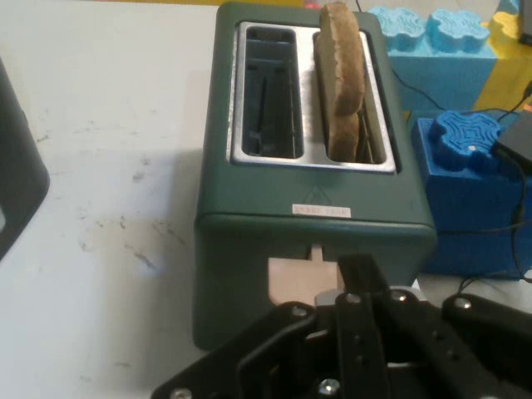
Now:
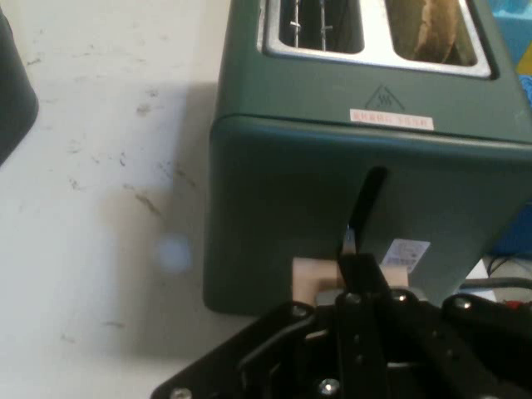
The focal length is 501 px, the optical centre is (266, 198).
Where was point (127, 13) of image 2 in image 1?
[120, 90]
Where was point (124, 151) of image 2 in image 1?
[123, 215]
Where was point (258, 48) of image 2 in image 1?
[227, 158]
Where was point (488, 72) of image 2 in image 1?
[393, 168]
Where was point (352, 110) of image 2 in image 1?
[293, 205]
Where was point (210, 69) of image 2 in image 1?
[194, 137]
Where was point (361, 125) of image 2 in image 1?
[300, 216]
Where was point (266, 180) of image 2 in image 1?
[236, 255]
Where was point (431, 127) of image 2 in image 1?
[349, 215]
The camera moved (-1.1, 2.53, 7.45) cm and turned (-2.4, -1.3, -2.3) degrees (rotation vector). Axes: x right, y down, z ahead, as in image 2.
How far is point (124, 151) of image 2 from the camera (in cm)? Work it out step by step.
In image 1: (123, 215)
Lens distortion: small
Without the rotation = (123, 215) rotated by (2.4, 1.3, 2.3) degrees = (135, 188)
Parallax in y = 188 - 151 = 37 px
Pixels from centre = 188 - 198 = -10 px
Depth = (focal length * move down - pixels from centre * move ahead) / parallax = (501 * 2.53 - (-10) * 7.45) / 37 = (1267.53 - (-74.5)) / 37 = 1342.03 / 37 = 36.3 cm
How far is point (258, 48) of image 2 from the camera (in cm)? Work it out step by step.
In image 1: (227, 158)
Lens distortion: small
Without the rotation = (227, 158) rotated by (2.4, 1.3, 2.3) degrees = (240, 136)
Parallax in y = 136 - 48 = 88 px
Pixels from centre = 136 - 198 = -62 px
Depth = (focal length * move down - pixels from centre * move ahead) / parallax = (501 * 2.53 - (-62) * 7.45) / 88 = (1267.53 - (-461.9)) / 88 = 1729.43 / 88 = 19.7 cm
